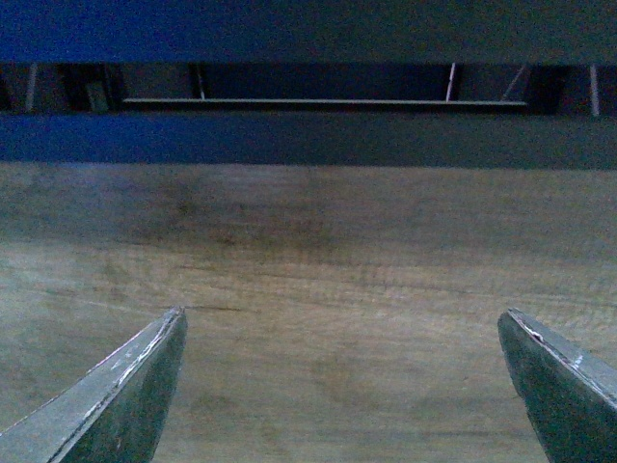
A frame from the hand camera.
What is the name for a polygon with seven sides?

A heptagon

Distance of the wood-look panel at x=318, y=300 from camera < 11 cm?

no

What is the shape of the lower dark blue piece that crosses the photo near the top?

A long, straight rectangle

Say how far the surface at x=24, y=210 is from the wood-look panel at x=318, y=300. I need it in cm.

18.4 cm

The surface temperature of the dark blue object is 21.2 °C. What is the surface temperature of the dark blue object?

21.2 °C

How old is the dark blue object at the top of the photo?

Can't tell from the photo

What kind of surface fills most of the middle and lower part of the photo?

It is a brownish-grey surface with a wood-grain look.

